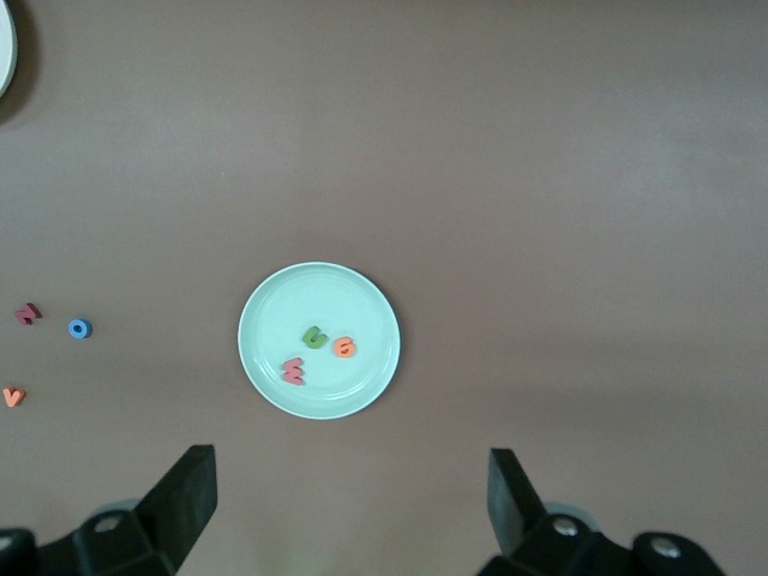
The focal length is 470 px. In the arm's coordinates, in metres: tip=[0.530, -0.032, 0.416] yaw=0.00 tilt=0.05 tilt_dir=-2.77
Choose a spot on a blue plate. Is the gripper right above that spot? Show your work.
Blue plate: pixel (324, 297)
Spot straight below the gripper: (392, 292)
Offset right in the picture ≈ -0.083 m
Offset up in the picture ≈ -0.004 m
Picture right, in the arm's axes = (cos(yaw), sin(yaw)) = (cos(0.00), sin(0.00)) = (1.000, 0.000)
Picture up, in the arm's axes = (-sin(yaw), cos(yaw)) = (0.000, 1.000)
Move = offset right × picture right + offset up × picture up = -0.083 × (1.000, 0.000) + (-0.004) × (0.000, 1.000) = (-0.083, -0.004) m
Target = tip + move = (0.530, -0.032) + (-0.083, -0.004) = (0.447, -0.036) m
Distance to move = √((-0.083)² + (-0.004)²) = 0.083 m
Lined up (within 0.02 m)? 0.083 ≥ 0.02, so no
